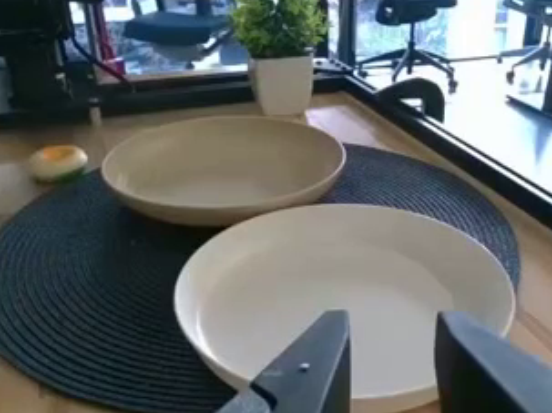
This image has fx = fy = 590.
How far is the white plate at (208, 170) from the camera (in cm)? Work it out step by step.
True size ≈ 19.4 cm
Edges: (102, 171), (341, 171)
Size in the image = 341 - 102 = 239 px
Depth = focal length · true size / size in the image = 590 · 19.4 / 239 = 47.9 cm
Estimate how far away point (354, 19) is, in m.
3.33
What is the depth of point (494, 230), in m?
0.45
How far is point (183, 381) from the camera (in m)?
0.30
